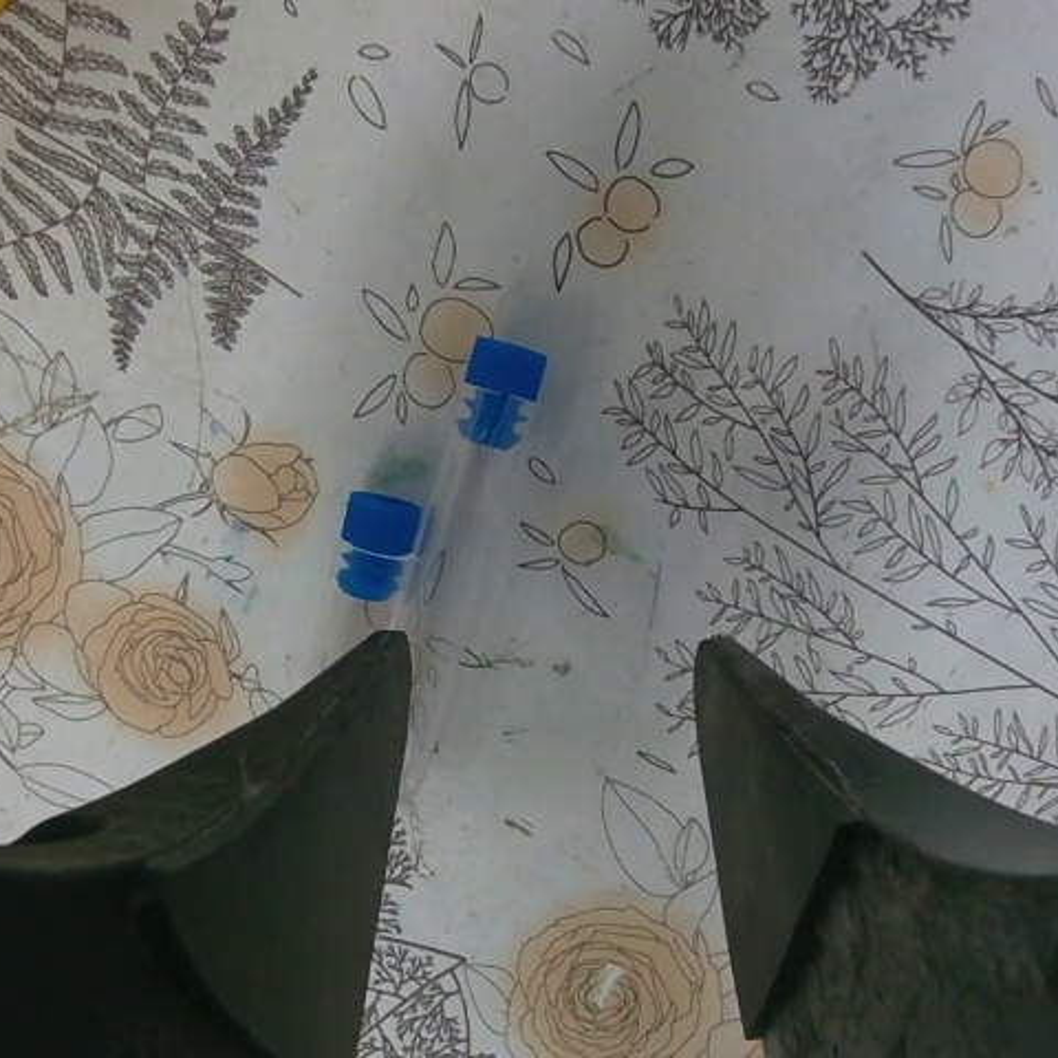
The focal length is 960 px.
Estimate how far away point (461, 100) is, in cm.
16.1
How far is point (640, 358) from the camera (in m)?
0.17
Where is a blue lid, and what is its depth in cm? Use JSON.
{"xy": [503, 364], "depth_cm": 15.6}
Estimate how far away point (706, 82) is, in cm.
15.9
